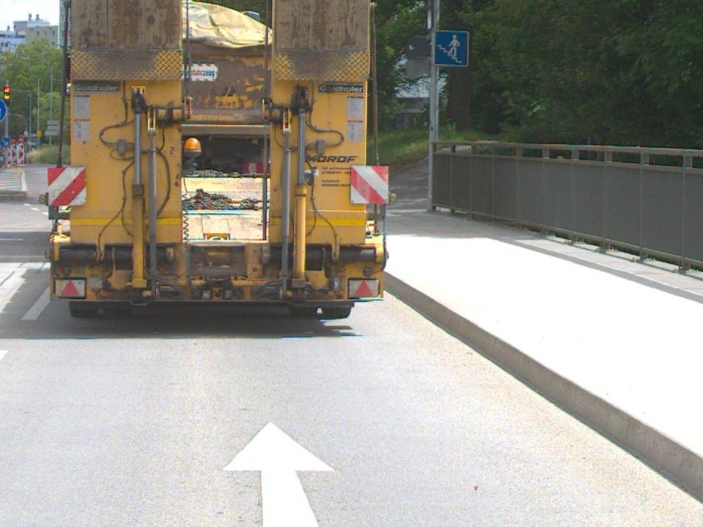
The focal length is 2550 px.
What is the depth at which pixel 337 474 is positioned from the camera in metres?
11.7

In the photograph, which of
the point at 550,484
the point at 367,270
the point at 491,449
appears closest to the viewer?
the point at 550,484

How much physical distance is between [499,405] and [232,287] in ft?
14.6

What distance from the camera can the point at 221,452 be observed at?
12.4 metres

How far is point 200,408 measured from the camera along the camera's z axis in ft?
47.2

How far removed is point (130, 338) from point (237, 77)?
35.9 feet

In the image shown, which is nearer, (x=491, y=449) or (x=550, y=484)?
(x=550, y=484)

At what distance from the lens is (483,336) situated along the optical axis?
63.6 ft

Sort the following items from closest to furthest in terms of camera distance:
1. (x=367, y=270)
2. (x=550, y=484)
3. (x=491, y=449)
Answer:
(x=550, y=484), (x=491, y=449), (x=367, y=270)

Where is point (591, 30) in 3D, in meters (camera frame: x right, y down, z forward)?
(3.55, -3.42, 37.74)

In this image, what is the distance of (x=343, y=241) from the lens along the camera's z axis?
18865 millimetres

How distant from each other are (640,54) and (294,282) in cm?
1908

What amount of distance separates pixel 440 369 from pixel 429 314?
4930mm

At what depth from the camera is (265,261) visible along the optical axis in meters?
18.8

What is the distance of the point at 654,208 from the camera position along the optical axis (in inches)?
1088

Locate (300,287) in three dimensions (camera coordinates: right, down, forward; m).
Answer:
(-0.38, 0.17, 18.88)

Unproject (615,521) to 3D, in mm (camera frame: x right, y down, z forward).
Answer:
(1058, 1026, 10308)

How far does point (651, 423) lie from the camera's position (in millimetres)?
12720

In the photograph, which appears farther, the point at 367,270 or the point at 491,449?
the point at 367,270

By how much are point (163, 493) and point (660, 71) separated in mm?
25938

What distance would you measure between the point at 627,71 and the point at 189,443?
971 inches

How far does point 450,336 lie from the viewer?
19.8 m
